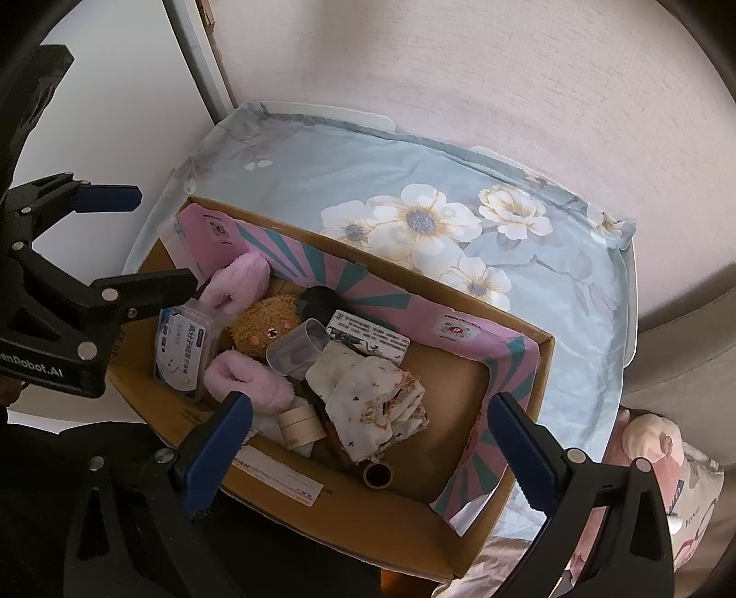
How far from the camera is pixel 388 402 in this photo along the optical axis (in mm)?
195

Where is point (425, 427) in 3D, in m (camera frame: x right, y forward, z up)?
(0.048, 0.218, -0.094)

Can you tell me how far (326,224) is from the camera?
28.6cm

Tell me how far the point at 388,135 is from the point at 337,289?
0.247m

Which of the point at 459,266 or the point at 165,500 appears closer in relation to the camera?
the point at 165,500

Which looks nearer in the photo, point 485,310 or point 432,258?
point 485,310

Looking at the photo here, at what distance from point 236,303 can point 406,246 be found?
171 mm

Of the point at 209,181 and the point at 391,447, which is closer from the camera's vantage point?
the point at 391,447

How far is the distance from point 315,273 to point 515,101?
0.293 metres

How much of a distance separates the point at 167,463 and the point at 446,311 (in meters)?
0.179

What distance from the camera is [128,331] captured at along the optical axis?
7.34 inches

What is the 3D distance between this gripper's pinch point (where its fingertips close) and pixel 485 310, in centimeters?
9.5

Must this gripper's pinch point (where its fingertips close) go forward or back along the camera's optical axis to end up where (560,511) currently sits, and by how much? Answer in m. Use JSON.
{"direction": "back", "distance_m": 0.086}

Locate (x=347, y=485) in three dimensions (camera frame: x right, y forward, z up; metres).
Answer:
(-0.015, 0.194, -0.136)

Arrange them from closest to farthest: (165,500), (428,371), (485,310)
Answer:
1. (165,500)
2. (485,310)
3. (428,371)

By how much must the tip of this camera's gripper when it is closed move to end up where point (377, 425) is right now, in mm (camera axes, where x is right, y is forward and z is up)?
(7, 61, -43)

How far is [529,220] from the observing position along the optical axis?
299 millimetres

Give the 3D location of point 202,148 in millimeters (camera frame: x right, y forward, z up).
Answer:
(-248, 321, 250)

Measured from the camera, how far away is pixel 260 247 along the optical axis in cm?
22.0

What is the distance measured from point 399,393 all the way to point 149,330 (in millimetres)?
232

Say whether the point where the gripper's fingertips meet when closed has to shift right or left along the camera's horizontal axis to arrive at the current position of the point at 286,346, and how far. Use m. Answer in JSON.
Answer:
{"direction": "left", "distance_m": 0.062}

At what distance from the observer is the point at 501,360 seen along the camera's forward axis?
8.49 inches

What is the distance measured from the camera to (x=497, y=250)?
0.280 m

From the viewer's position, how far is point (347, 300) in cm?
23.1

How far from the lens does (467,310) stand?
0.590 ft

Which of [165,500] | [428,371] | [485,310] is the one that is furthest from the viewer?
[428,371]

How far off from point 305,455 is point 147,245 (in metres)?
0.317
